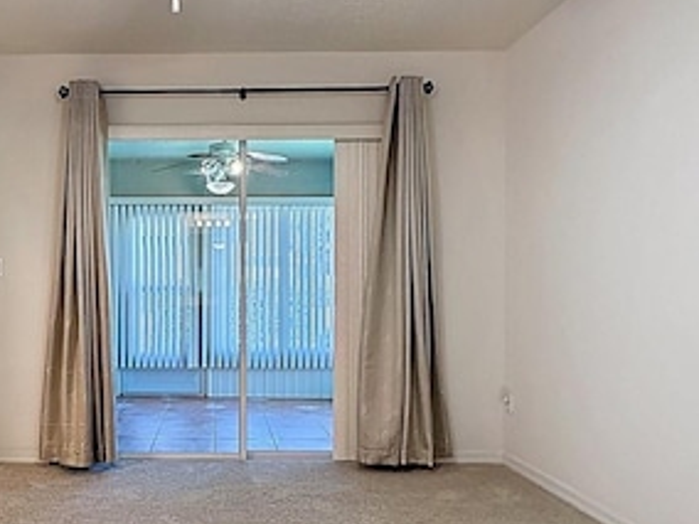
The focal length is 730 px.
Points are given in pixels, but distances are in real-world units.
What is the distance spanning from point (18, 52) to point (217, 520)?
284cm

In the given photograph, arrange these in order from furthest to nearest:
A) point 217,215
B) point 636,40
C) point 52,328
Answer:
point 217,215 → point 52,328 → point 636,40

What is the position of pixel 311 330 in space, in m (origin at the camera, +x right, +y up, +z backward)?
(-0.28, -0.46, -4.85)

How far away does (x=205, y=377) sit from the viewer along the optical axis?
4897 millimetres

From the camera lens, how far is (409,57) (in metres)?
4.45

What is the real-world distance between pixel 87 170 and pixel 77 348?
1.00m

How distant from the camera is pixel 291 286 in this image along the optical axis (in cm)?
485

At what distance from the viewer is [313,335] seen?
4851 millimetres

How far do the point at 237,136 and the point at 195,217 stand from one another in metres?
0.77

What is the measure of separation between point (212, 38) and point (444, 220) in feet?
5.51

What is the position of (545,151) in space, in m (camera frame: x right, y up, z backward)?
(0.94, 0.55, -4.03)

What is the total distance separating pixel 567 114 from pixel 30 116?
2882 millimetres

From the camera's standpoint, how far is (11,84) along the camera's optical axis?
4.03 metres

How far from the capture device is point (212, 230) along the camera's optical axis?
4746 millimetres

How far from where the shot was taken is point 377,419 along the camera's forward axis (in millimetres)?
4214

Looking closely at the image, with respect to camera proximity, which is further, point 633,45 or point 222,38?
point 222,38

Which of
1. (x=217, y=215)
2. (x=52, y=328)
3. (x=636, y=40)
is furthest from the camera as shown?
(x=217, y=215)

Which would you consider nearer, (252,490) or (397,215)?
(252,490)

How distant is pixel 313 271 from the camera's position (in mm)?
4823

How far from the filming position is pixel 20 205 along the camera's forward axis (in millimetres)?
4028

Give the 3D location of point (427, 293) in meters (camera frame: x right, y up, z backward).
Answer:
(0.39, -0.19, -4.25)

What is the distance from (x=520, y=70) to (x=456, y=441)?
212 centimetres

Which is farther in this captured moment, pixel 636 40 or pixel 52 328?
pixel 52 328
